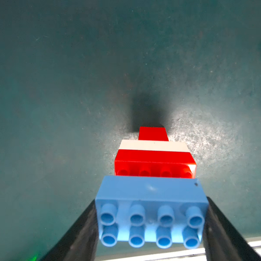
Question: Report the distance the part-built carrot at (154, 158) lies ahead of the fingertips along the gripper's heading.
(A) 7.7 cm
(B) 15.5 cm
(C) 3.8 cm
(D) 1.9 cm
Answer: (D) 1.9 cm

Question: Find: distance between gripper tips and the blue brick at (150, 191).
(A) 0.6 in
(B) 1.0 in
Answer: (B) 1.0 in

